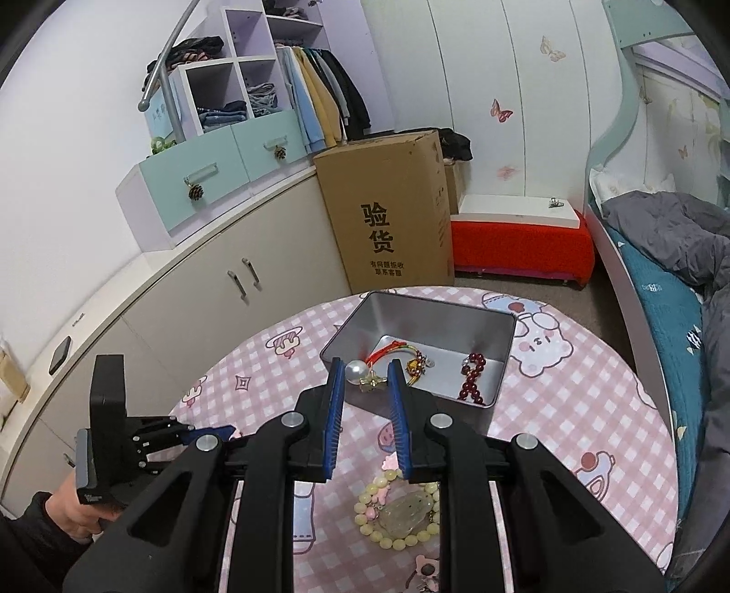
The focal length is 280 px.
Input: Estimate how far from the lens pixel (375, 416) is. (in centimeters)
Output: 24.4 centimeters
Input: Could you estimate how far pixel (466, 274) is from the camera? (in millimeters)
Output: 1531 millimeters
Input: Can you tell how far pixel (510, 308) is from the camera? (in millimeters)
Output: 299 millimeters
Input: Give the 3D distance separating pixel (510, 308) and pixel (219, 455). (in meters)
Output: 0.320 meters
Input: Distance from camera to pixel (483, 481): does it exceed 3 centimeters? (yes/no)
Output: yes
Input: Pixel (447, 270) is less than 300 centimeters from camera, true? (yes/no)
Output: yes
